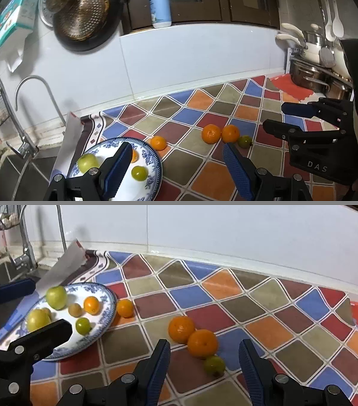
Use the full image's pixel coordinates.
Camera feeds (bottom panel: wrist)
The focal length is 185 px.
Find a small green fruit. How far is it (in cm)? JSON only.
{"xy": [214, 365], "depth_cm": 22.0}
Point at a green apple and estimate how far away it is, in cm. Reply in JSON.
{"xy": [56, 297], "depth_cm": 27.4}
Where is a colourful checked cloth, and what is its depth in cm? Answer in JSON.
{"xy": [261, 327], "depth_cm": 31.6}
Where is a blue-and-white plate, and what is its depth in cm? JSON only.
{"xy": [104, 327], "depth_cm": 26.1}
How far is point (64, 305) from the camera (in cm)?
29.7
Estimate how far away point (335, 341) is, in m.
0.289
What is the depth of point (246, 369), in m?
0.097
